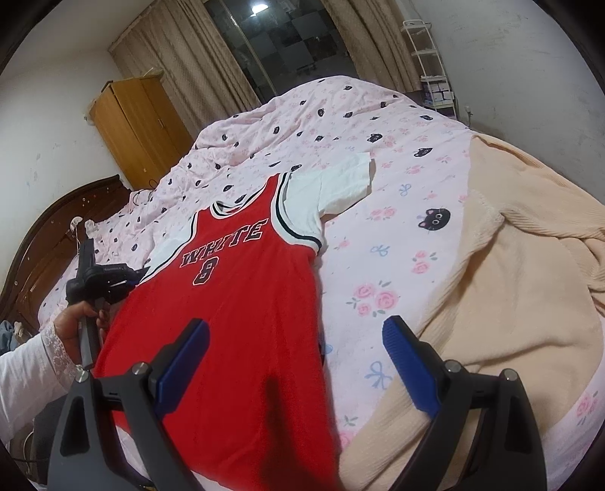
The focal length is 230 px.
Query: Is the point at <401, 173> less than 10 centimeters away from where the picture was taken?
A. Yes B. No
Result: B
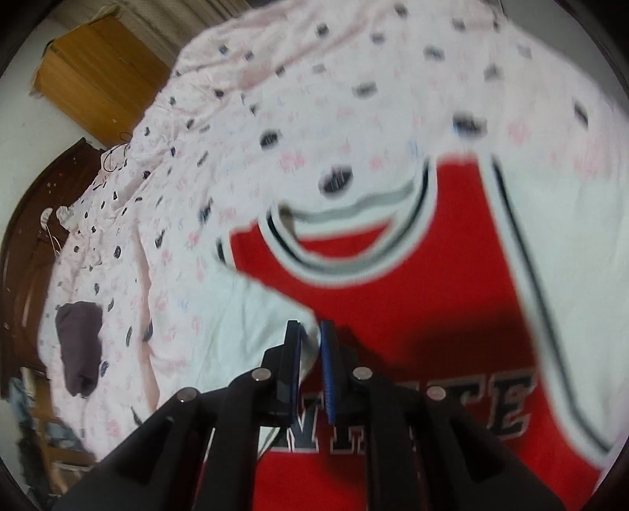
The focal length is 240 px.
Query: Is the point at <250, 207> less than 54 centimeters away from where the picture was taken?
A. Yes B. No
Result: A
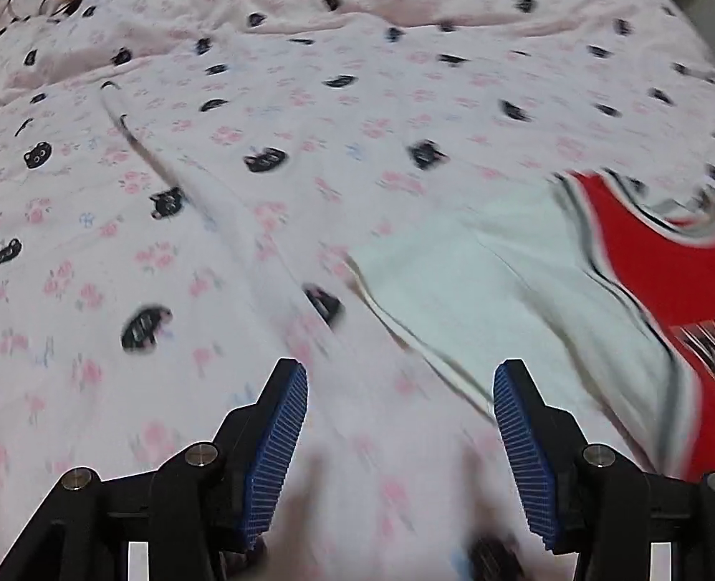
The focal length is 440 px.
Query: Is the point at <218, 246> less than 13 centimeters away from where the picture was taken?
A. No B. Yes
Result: A
